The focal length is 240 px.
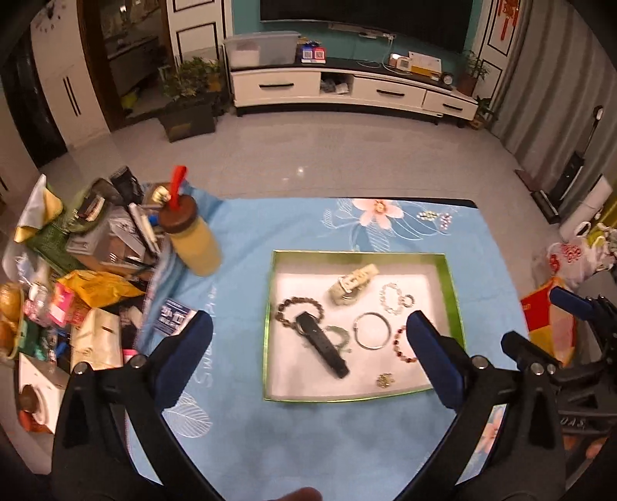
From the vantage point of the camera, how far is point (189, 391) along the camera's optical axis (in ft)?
0.901

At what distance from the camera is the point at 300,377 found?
0.991ft

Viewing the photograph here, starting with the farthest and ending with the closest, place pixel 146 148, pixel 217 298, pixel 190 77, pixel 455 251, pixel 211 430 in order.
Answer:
pixel 146 148, pixel 190 77, pixel 455 251, pixel 217 298, pixel 211 430

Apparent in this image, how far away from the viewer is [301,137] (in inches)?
54.79

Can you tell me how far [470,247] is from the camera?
440mm

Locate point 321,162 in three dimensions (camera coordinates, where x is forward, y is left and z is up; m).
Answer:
(1.255, -0.072, 0.451)

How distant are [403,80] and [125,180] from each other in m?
1.800

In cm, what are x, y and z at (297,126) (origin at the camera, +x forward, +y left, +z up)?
(146.6, 7.6, 79.9)

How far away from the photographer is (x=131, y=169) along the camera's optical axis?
122.0cm

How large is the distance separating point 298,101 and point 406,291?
5.119ft

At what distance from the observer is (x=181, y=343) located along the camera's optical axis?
0.269 ft

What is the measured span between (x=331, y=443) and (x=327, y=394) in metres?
0.080

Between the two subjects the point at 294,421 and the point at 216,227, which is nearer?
the point at 294,421

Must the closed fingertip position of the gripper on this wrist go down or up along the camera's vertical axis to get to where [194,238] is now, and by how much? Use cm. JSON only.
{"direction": "up", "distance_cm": 4.4}

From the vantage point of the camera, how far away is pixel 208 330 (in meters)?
0.106

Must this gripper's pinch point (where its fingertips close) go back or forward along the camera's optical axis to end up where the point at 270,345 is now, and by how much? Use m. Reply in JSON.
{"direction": "forward", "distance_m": 0.189}

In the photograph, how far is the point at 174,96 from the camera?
51.49 inches

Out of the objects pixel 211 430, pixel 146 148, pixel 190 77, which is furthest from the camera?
pixel 146 148

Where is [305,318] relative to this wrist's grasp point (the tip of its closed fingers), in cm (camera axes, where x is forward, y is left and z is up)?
(19.4, 0.3, -7.1)

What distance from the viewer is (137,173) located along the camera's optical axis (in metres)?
1.192

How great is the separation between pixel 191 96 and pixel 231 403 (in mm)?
1852

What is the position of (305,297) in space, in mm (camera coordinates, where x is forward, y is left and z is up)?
(370, 4, -84)

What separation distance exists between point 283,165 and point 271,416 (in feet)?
3.848

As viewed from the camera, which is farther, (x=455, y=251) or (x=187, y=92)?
(x=187, y=92)

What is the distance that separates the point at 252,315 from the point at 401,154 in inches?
55.39

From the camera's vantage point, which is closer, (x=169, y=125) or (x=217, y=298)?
(x=217, y=298)

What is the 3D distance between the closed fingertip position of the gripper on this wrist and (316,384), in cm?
23.5
